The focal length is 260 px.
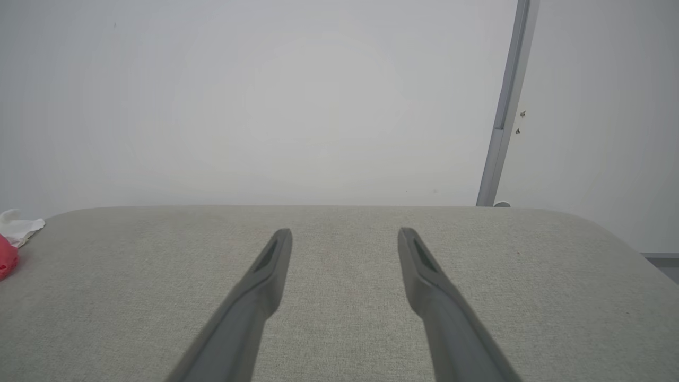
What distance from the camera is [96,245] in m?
0.39

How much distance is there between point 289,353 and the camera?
22.7 centimetres

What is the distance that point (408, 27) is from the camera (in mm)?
479

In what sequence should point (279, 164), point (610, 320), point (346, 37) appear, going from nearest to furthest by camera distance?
point (610, 320), point (346, 37), point (279, 164)

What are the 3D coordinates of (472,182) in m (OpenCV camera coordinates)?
(0.304, -0.016, 0.599)

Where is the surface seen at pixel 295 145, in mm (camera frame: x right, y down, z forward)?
(-99, -101, 594)

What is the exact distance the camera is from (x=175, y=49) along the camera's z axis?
20.51 inches

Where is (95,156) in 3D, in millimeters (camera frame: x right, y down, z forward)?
(-621, -86, 646)

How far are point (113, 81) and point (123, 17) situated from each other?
0.14 meters

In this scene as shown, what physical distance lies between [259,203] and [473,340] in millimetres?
652

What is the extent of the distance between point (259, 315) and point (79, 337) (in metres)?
0.32

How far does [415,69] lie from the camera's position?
50.8cm

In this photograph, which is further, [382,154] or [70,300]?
[382,154]

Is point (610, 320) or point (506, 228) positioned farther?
point (506, 228)

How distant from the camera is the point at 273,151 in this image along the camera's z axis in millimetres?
605

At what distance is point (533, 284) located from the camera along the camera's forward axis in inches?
10.81

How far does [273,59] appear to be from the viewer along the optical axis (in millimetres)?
519

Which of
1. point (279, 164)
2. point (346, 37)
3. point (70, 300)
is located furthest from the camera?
point (279, 164)

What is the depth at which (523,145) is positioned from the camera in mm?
614

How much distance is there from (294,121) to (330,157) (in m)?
0.11

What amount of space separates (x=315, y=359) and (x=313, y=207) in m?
0.26

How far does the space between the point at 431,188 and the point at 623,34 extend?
49.2cm

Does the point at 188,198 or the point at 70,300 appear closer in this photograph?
the point at 70,300
